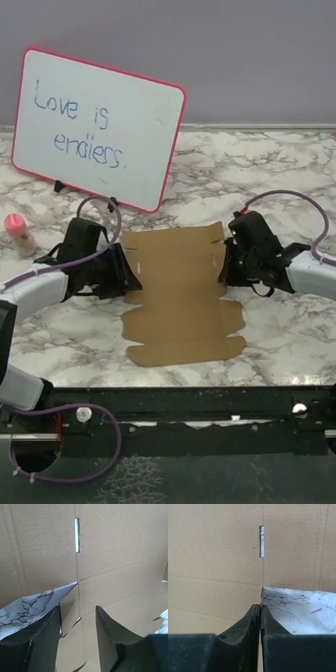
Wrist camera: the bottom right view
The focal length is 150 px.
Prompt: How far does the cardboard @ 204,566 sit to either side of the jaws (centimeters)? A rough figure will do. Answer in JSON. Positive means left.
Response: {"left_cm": 7}

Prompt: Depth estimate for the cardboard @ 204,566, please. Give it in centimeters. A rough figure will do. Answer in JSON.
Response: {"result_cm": 18}

